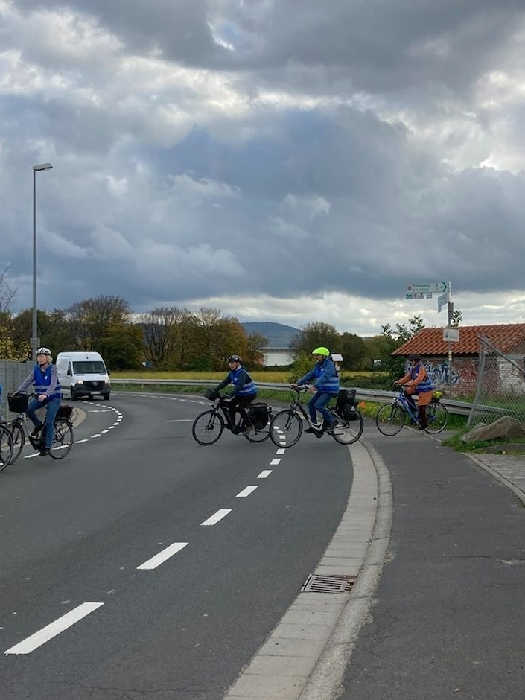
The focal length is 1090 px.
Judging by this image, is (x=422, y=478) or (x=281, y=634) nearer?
(x=281, y=634)

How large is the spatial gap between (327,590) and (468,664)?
84.4 inches

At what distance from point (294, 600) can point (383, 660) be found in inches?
65.7

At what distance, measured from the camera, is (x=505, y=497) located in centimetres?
1246

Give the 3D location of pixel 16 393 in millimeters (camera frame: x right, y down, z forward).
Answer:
(-4241, 755, 18738)

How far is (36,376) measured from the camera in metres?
18.6

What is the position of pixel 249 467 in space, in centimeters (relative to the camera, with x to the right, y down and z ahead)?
(-20, 184, 1707)

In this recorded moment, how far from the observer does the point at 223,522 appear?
11.0 m

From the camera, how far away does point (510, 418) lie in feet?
63.2

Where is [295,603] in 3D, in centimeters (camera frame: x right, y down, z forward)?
(22, 169, 725)

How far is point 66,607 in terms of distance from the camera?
23.3 feet

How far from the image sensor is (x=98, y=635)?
20.9ft

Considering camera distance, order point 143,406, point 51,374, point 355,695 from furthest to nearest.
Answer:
1. point 143,406
2. point 51,374
3. point 355,695

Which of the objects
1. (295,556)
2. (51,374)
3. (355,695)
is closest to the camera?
(355,695)

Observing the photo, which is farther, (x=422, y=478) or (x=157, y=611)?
(x=422, y=478)

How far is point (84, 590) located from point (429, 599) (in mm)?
2399

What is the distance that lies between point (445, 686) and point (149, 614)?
7.61 ft

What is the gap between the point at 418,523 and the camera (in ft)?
35.4

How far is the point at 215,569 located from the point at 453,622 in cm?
241

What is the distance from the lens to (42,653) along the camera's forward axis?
595cm

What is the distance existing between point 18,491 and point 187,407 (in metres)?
28.3

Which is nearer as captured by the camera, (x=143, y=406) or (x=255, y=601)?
(x=255, y=601)

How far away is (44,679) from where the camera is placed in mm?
5446
